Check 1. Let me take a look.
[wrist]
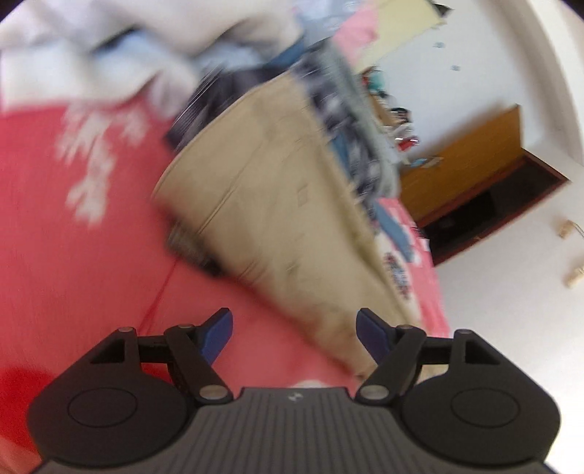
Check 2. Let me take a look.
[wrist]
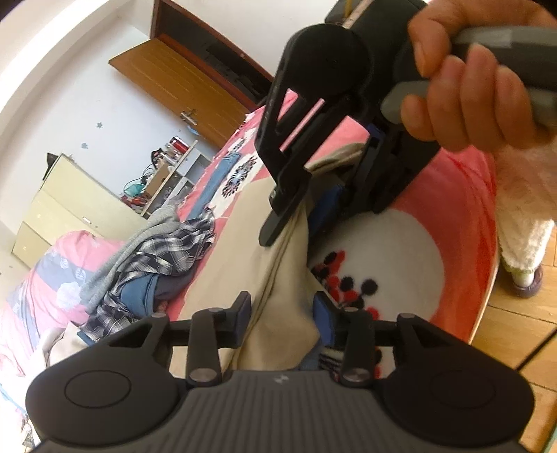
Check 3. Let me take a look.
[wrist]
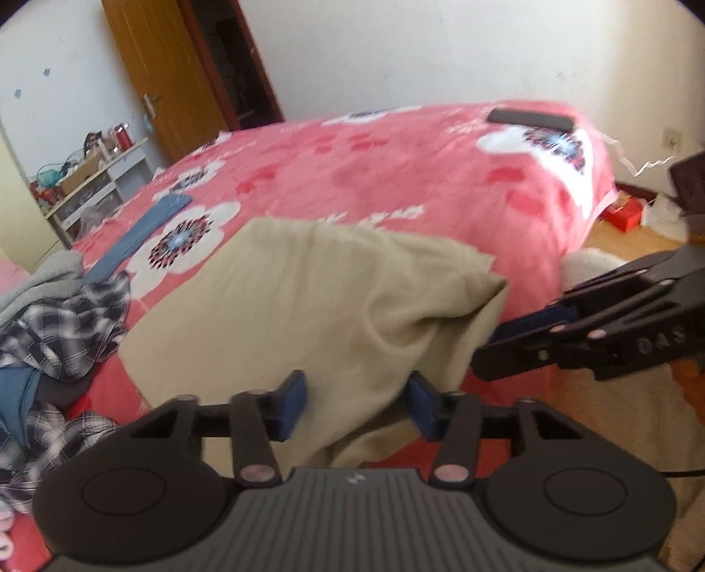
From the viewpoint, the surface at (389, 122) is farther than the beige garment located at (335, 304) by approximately 0.44 m.
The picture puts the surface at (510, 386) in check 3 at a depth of 0.18 m.
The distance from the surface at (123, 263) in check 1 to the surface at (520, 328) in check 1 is 1.99 m.
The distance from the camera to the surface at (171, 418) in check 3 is 0.08 m.
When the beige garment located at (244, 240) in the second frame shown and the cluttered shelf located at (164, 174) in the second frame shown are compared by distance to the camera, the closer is the beige garment.
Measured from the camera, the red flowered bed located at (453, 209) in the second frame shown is 0.16 m away.
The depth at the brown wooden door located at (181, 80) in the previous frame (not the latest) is 2.25 m.
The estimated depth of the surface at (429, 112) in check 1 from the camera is 2.17 m.
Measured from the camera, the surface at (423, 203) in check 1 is 2.59 m away.
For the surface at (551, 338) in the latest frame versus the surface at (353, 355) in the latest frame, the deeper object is the surface at (353, 355) in the latest frame.
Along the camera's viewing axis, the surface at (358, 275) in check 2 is 0.17 m out.
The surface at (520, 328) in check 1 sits 1.25 m from the camera.
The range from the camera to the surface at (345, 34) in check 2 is 0.10 m.
